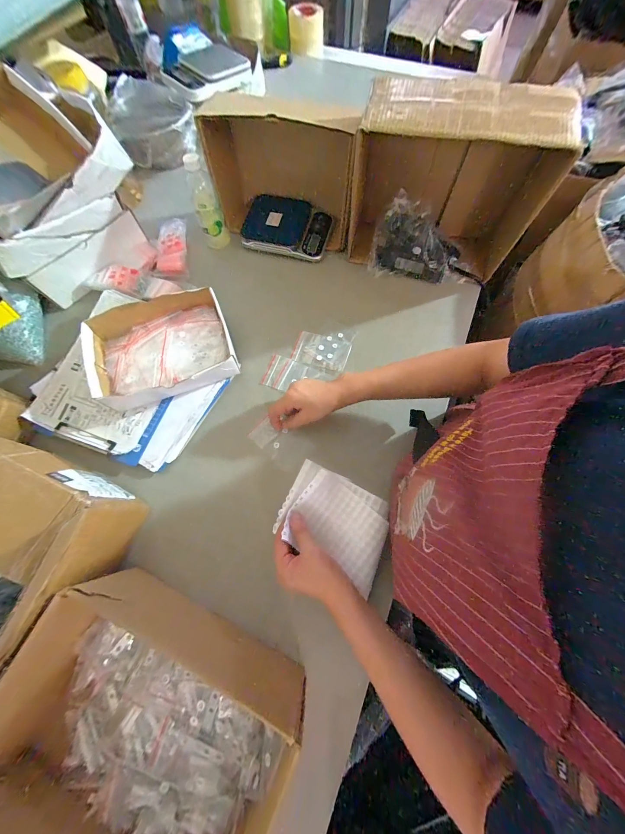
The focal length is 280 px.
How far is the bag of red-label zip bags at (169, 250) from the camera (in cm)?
64.4
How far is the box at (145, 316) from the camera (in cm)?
52.1
